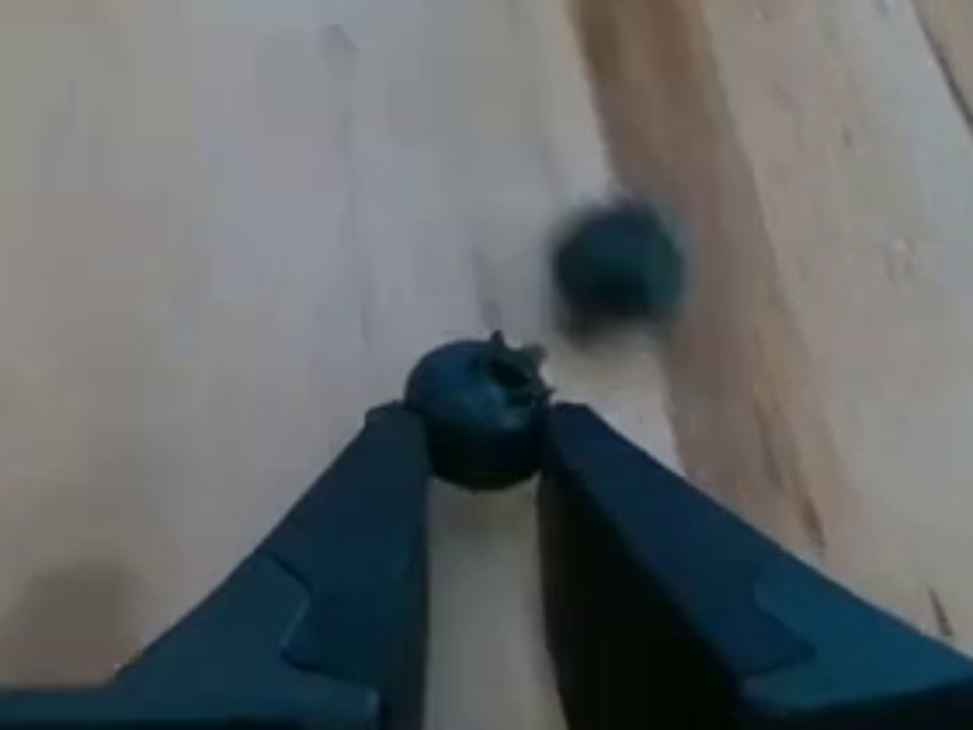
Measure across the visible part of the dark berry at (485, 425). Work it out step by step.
True size ~ 1.5 cm
Edge pixels: (461, 343), (505, 490)
Size in pixels = sqrt((505 - 461)**2 + (490 - 343)**2) = 153 px
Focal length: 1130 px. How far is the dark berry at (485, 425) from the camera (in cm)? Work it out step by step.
Distance from the camera = focal length * true size / size in pixels = 1130 * 1.5 / 153 = 11.1 cm
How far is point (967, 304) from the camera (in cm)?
12.6
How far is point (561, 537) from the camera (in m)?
0.092
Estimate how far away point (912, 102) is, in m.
0.139
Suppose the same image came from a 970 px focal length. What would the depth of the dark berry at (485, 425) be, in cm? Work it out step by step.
Distance from the camera = focal length * true size / size in pixels = 970 * 1.5 / 153 = 9.5 cm
